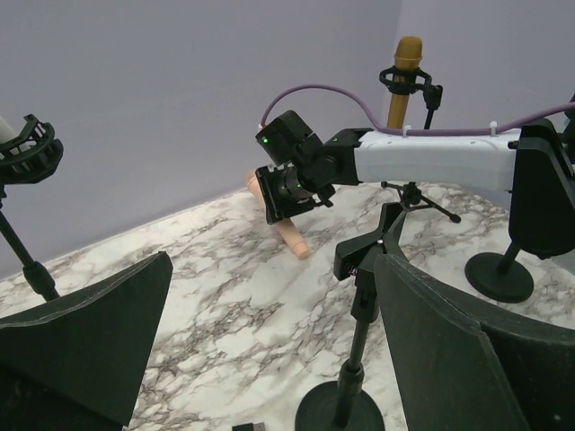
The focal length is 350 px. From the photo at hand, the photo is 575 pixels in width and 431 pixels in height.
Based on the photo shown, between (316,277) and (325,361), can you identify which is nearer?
(325,361)

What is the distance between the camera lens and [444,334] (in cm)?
8.6

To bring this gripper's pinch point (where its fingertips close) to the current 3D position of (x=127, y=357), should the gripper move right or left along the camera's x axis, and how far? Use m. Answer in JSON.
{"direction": "left", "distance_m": 0.045}

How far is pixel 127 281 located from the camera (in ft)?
0.362

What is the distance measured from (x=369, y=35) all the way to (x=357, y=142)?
0.535 meters

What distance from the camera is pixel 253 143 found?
0.804 metres

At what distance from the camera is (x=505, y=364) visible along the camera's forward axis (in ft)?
0.204

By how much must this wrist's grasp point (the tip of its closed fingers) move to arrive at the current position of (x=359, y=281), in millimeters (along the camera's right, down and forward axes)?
(53, 22, 85)

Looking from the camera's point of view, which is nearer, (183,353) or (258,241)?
(183,353)

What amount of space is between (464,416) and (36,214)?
2.350 ft

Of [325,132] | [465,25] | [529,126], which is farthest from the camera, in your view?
[325,132]

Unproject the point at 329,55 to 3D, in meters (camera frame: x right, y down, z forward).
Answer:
(0.090, -0.376, 0.800)

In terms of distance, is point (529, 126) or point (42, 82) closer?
point (529, 126)

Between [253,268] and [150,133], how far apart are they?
316 millimetres

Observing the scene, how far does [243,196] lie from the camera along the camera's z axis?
2.677 ft

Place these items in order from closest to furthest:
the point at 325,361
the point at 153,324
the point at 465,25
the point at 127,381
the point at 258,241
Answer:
1. the point at 127,381
2. the point at 153,324
3. the point at 325,361
4. the point at 258,241
5. the point at 465,25

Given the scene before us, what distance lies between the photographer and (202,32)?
2.012ft

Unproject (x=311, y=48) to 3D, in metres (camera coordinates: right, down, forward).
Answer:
(0.047, -0.373, 0.763)

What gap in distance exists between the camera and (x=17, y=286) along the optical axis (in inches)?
23.73

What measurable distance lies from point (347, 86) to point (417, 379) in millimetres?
874

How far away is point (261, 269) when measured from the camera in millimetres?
639

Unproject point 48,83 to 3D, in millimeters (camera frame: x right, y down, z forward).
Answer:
(-361, -205, 521)

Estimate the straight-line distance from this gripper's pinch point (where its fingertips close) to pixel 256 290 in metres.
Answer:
0.466

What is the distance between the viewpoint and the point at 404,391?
0.114m

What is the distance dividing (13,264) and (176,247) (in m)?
0.284

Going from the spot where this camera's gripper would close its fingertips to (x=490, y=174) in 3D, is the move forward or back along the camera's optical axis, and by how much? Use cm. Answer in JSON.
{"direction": "forward", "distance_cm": 21.7}

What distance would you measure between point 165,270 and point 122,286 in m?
0.039
